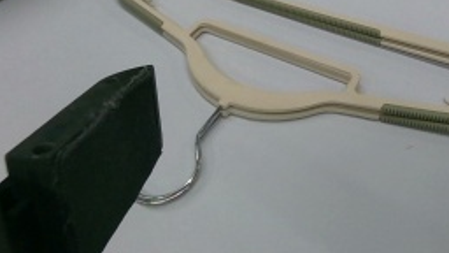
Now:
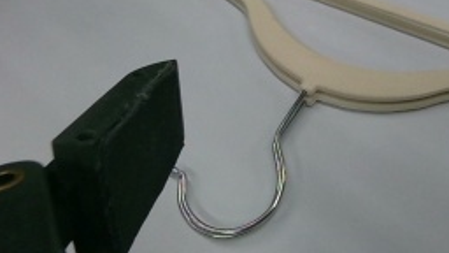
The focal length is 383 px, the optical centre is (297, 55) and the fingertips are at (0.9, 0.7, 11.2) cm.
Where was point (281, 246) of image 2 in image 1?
[193, 209]
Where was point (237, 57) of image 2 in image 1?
[175, 84]
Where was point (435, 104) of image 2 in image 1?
[313, 114]
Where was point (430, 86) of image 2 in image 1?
[308, 101]
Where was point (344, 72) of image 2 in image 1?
[251, 93]
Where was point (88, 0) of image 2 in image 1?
[61, 43]
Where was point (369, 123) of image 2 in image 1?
[265, 129]
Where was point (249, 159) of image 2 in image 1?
[177, 153]
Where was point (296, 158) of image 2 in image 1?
[211, 153]
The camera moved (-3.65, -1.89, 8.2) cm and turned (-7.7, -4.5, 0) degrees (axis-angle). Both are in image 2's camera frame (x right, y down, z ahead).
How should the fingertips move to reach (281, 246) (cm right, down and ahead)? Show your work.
Same point in image 1: (193, 209)
Lens distortion: small
Corrected for the turn = (193, 209) rotated by (7.7, 4.5, 0) degrees = (228, 150)
Disparity in y = 150 − 246 = -96 px
Pixels from centre = 150 − 55 = 95 px
Depth = (focal length × move down − pixels from centre × move ahead) ÷ disparity = (383 × (-1.89) − 95 × 8.2) ÷ (-96) = (-723.87 − 779) ÷ (-96) = -1502.87 ÷ (-96) = 15.7 cm
Right of the camera = (x − centre x) × depth ÷ focal length = (281 − 297) × 15.7 ÷ 383 = -0.7 cm
Down from the camera = (y − centre y) × depth ÷ focal length = (246 − 55) × 15.7 ÷ 383 = 7.8 cm
From the fingertips = (right, down, depth) − fingertips = (-0.7, 7.8, 15.7) − (0.9, 0.7, 11.2) = (-1.6, 7.1, 4.5) cm
Would closing now pinch that exact spot? no
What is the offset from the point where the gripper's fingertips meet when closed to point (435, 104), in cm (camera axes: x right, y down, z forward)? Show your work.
Same point in image 1: (313, 114)
Lens distortion: small
Corrected for the turn = (313, 114) rotated by (7.7, 4.5, 0) degrees = (343, 62)
Disparity in x = 343 − 435 = -92 px
Pixels from centre = 343 − 297 = 46 px
Depth = (focal length × move right − pixels from centre × move ahead) ÷ disparity = (383 × (-3.65) − 46 × 8.2) ÷ (-92) = (-1397.95 − 377.2) ÷ (-92) = -1775.15 ÷ (-92) = 19.3 cm
Right of the camera = (x − centre x) × depth ÷ focal length = (435 − 297) × 19.3 ÷ 383 = 7.0 cm
Down from the camera = (y − centre y) × depth ÷ focal length = (104 − 55) × 19.3 ÷ 383 = 2.5 cm
From the fingertips = (right, down, depth) − fingertips = (7.0, 2.5, 19.3) − (0.9, 0.7, 11.2) = (6.1, 1.8, 8.1) cm
Would closing now pinch that exact spot? no
